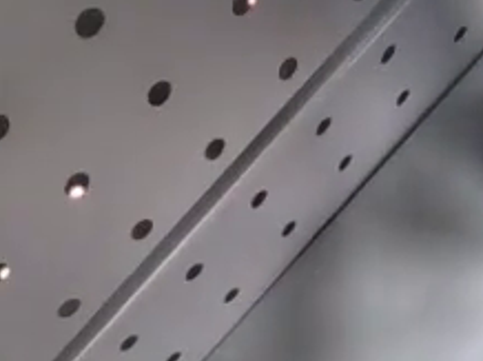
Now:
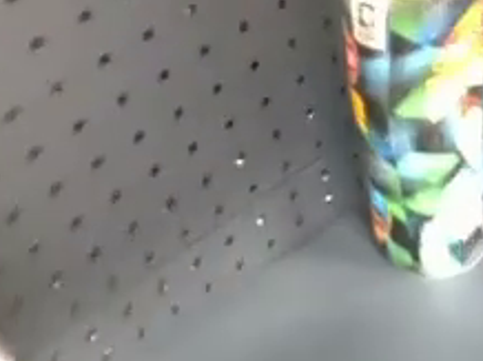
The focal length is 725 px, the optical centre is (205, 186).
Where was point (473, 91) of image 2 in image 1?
out of view
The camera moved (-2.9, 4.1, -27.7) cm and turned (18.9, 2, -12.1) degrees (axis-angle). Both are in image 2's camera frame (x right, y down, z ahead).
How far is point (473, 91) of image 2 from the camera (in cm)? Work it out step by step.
Match in image 1: out of view, so can't triangulate
Depth ≈ 36.1 cm
